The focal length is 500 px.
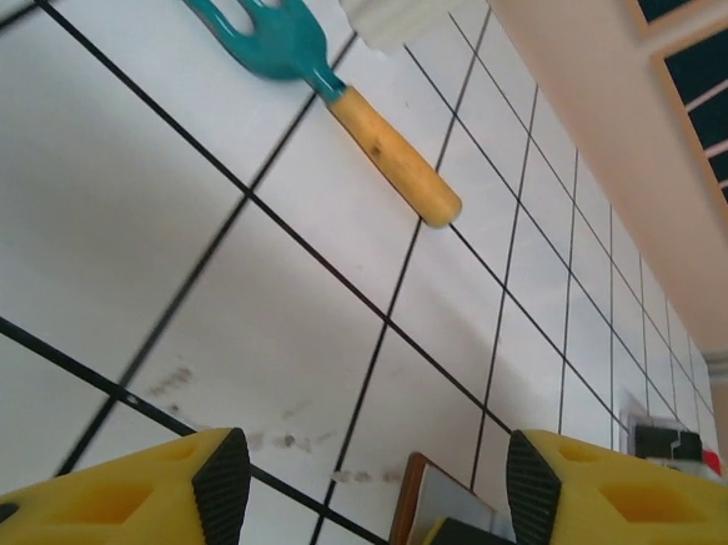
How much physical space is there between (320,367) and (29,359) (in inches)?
4.45

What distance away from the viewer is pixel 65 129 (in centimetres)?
17.1

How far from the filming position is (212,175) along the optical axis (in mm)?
210

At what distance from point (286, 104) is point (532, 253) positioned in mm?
260

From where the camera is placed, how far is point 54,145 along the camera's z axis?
167 millimetres

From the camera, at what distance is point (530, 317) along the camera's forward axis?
38.8 cm

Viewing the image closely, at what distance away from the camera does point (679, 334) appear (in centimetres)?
73.7

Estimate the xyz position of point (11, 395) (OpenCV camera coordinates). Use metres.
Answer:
(-0.101, 0.035, 0.142)

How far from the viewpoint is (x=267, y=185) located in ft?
0.755

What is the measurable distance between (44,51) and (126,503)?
168mm

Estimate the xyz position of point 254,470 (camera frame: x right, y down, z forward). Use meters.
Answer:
(-0.042, 0.076, 0.189)

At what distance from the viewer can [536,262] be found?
424mm

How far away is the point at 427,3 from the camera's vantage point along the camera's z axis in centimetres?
29.1

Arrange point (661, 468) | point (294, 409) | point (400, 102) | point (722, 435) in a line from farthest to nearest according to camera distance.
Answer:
point (722, 435)
point (400, 102)
point (294, 409)
point (661, 468)

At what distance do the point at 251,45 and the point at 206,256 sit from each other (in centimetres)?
10.9

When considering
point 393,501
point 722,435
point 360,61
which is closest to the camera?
point 393,501

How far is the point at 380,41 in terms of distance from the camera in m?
0.319

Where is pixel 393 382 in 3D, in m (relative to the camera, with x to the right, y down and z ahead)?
(0.016, 0.057, 0.258)

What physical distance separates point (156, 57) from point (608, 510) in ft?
0.721

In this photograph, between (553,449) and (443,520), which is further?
(443,520)

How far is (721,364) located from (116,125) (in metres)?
0.988

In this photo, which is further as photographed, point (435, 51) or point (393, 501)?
point (435, 51)
